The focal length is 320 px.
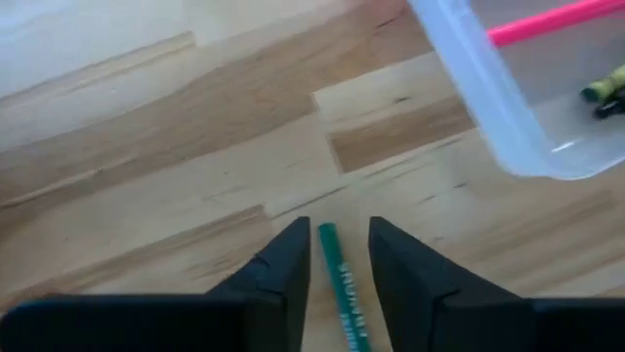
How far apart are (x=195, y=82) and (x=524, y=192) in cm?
17.9

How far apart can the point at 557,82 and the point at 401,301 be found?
159 millimetres

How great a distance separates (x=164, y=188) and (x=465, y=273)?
0.14m

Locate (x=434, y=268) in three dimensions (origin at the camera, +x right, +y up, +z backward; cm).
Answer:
(2.6, -2.0, -6.9)

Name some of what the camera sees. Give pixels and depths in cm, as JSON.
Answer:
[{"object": "green crayon", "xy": [340, 279], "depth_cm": 14.9}]

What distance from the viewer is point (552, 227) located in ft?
0.51

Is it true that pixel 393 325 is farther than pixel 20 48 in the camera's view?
No

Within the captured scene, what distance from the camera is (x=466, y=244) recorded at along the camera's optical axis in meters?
0.15

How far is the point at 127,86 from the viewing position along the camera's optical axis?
0.17 meters

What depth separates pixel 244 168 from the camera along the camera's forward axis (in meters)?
0.16

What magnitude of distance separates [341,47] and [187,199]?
0.373 ft

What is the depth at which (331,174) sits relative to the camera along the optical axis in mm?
160

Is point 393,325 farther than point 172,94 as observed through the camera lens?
No

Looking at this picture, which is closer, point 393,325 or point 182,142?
point 393,325

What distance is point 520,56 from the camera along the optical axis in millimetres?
166

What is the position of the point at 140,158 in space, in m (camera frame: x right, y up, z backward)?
(-0.090, 0.010, -0.162)

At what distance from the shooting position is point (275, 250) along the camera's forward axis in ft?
0.26

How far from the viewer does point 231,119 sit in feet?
0.54
